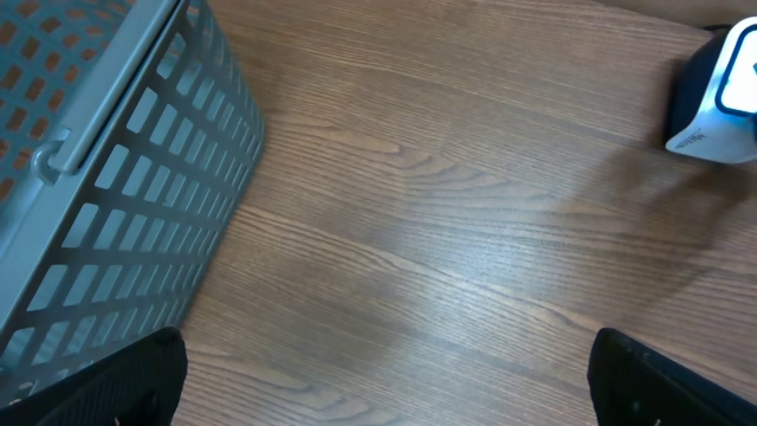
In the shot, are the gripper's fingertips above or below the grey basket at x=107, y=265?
below
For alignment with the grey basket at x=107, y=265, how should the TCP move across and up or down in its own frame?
left by 174 mm, down by 64 mm
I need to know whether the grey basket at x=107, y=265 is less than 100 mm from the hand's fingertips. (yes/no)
no
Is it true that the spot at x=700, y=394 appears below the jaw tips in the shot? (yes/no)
yes
